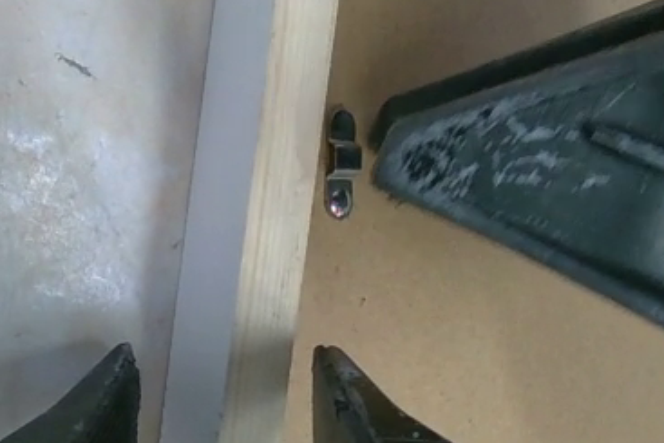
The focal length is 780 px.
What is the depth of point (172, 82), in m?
0.155
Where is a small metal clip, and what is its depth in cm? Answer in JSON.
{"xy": [344, 152], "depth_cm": 17.7}
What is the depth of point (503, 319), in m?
0.216
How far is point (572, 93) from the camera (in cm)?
12.7
